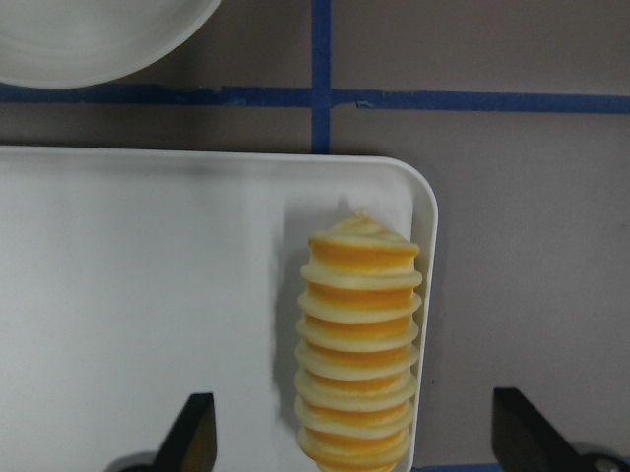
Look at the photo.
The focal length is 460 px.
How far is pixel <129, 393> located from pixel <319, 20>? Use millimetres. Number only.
237
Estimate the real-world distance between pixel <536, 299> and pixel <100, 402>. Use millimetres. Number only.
270
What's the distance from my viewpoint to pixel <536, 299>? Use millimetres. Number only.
277
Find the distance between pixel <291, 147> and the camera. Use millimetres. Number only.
245
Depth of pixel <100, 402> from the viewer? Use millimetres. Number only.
274
